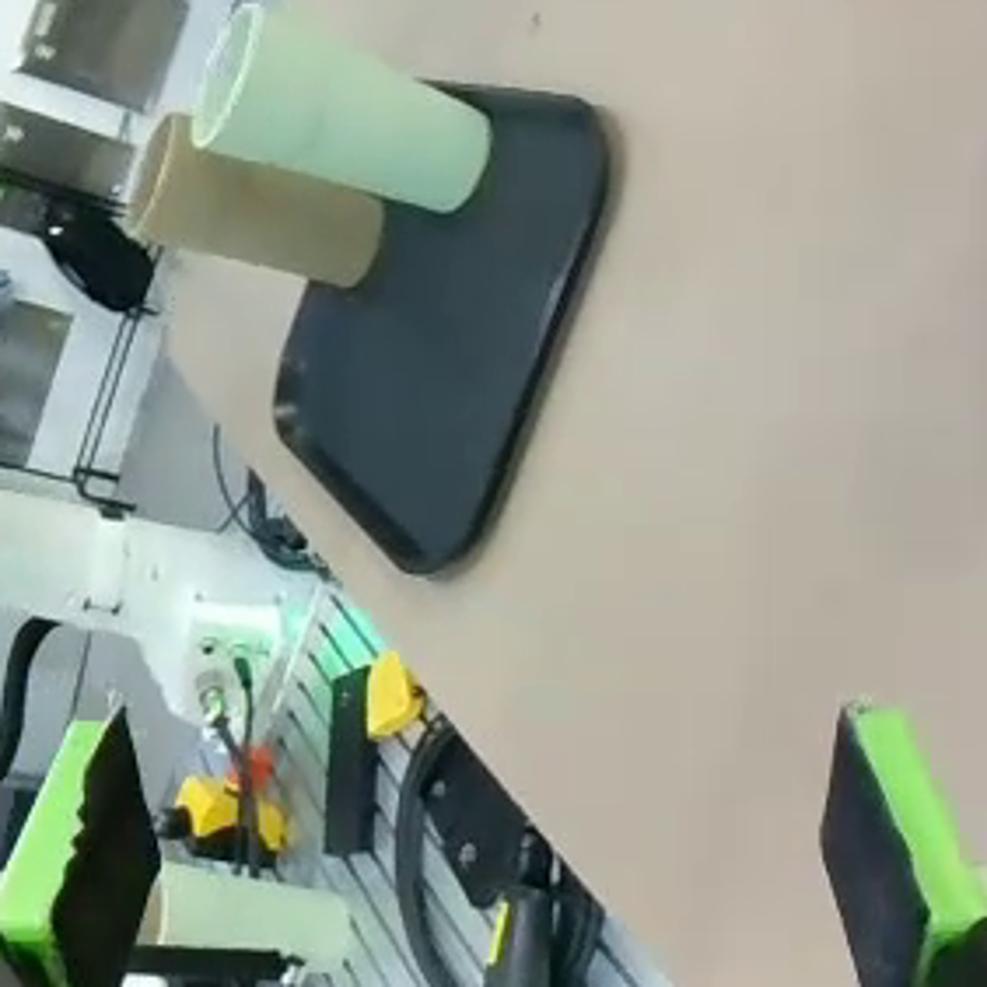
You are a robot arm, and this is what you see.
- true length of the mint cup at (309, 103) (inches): 6.7
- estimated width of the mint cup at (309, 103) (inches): 2.9
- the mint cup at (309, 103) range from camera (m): 0.662
